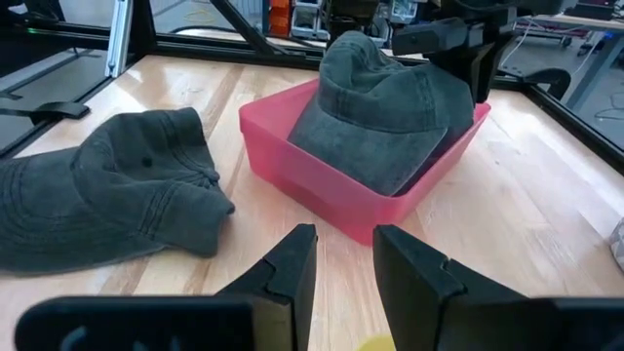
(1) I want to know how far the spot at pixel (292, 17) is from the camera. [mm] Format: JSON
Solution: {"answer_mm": 2423}
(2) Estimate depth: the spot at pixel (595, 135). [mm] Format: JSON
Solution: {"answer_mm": 460}
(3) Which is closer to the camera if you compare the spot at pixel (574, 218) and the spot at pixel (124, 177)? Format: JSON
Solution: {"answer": "spot at pixel (124, 177)"}
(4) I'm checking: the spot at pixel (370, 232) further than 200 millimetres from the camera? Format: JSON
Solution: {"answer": true}
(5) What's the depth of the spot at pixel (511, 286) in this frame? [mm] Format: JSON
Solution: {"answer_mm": 261}
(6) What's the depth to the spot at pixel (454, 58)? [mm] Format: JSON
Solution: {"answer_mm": 296}
